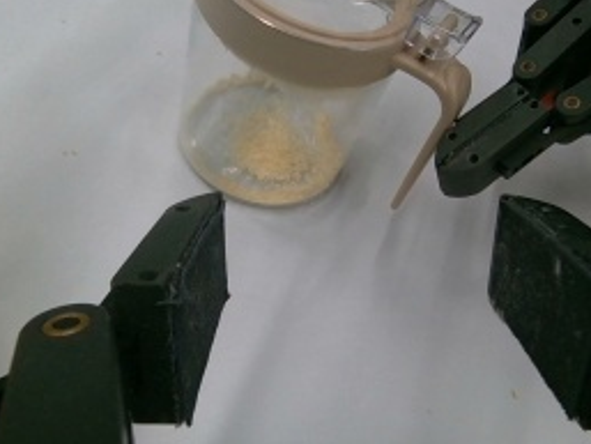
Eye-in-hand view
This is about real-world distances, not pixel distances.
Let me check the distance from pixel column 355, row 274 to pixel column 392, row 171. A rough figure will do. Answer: 7 cm.
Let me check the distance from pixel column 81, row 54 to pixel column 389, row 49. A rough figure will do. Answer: 15 cm.
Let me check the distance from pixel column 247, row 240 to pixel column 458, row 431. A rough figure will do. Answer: 11 cm.
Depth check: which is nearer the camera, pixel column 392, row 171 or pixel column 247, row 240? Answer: Pixel column 247, row 240.
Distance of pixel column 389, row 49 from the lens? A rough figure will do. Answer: 17 cm.
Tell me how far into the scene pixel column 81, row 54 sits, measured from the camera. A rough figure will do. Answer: 24 cm.
